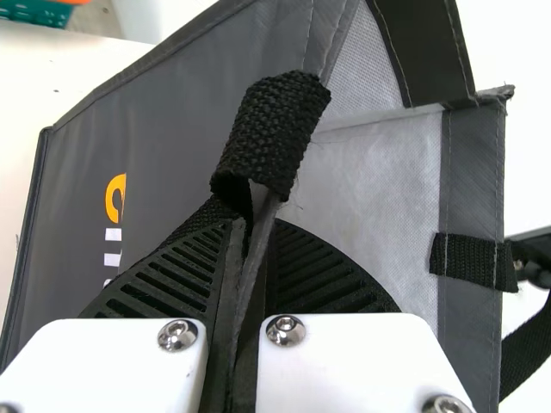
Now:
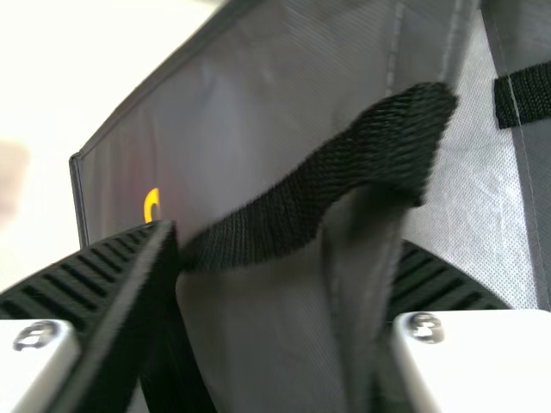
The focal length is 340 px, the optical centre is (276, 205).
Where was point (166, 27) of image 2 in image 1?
out of view
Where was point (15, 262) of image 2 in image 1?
out of view
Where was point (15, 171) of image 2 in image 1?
out of view
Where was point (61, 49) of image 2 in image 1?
out of view
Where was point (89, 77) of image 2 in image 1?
out of view
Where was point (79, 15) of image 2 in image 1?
out of view
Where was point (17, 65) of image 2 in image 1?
out of view
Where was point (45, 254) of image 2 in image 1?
out of view
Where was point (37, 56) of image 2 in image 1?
out of view
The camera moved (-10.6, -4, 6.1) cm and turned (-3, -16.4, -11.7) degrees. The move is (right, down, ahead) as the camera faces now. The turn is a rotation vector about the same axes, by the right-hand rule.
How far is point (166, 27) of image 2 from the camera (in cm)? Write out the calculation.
In image 1: out of view, so can't triangulate
Depth ≈ 47.3 cm
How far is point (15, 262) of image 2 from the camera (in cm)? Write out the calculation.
In image 1: out of view, so can't triangulate
Depth ≈ 35.3 cm
